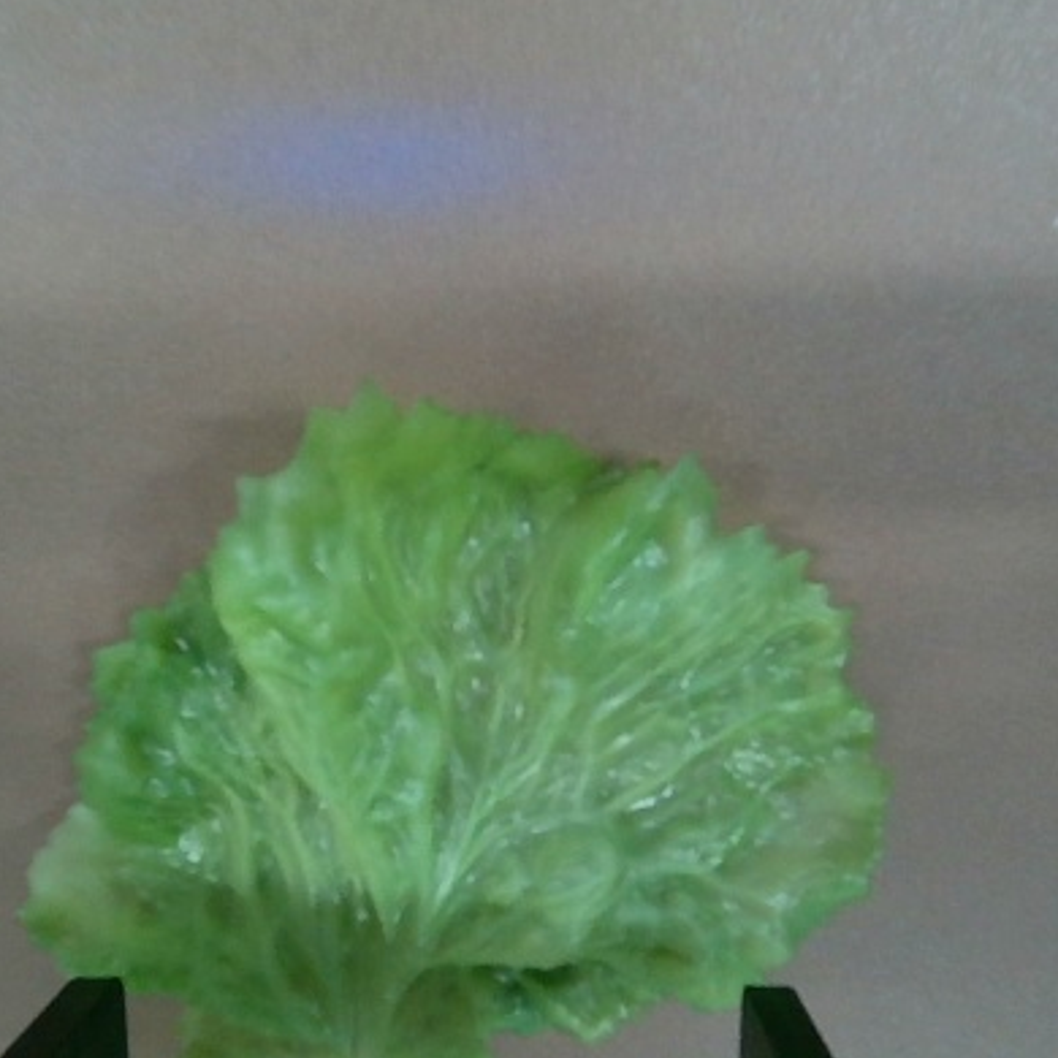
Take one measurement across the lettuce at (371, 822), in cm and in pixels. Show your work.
True size ≈ 11.2 cm
Opposite edges: (144, 991), (760, 533)
Apparent size = √((760 − 144)² + (991 − 533)²) = 768 px
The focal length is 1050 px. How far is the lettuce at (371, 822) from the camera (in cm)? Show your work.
Distance = focal length × true size / apparent size = 1050 × 11.2 / 768 = 15.3 cm
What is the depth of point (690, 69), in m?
0.130
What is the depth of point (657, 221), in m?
0.136
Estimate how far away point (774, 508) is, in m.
0.153
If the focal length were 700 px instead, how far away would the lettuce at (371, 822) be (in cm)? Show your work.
Distance = focal length × true size / apparent size = 700 × 11.2 / 768 = 10.2 cm
